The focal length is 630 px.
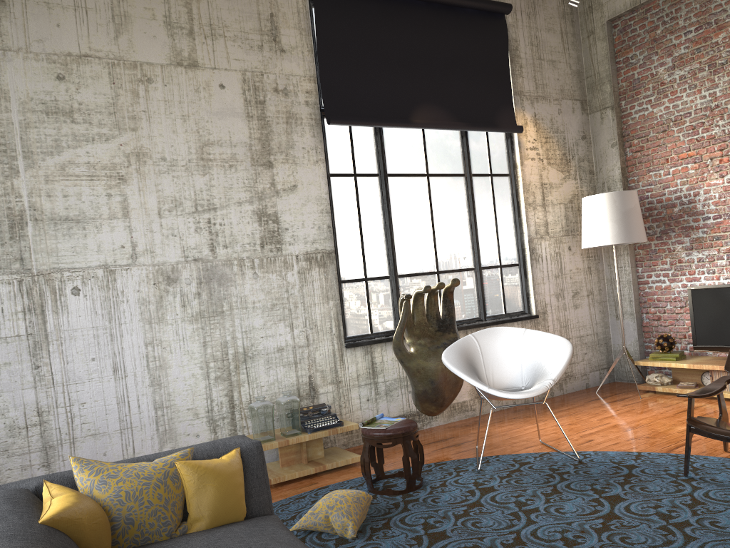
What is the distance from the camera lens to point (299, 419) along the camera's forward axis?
513cm

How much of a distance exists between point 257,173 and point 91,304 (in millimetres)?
1793

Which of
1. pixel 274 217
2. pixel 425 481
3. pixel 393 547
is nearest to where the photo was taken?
pixel 393 547

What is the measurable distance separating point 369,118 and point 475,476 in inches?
135

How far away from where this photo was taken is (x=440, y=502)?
13.9 ft

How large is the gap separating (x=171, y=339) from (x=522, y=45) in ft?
17.0

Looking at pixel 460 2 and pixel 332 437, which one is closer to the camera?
pixel 332 437

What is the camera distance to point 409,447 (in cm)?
450

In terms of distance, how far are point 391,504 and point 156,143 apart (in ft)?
11.1

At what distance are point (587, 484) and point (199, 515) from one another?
2.80 meters

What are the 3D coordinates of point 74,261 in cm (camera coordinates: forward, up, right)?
(485, 25, -223)

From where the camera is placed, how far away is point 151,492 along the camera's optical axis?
8.26ft

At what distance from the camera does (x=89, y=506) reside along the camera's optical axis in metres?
2.33

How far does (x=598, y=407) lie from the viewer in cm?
655

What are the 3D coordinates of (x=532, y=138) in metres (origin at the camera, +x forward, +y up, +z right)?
(7.36, 1.82, 1.96)

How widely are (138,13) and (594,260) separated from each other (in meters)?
5.69

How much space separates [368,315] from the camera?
20.5 feet

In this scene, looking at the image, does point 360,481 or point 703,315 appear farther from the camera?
point 703,315

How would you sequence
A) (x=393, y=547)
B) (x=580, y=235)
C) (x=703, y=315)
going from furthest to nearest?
(x=580, y=235)
(x=703, y=315)
(x=393, y=547)

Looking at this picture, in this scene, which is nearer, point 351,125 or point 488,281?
point 351,125

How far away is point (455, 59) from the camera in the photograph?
22.3 feet

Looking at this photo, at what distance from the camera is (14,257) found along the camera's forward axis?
15.2 feet

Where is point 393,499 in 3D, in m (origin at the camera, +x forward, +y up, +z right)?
(4.39, -1.43, 0.20)
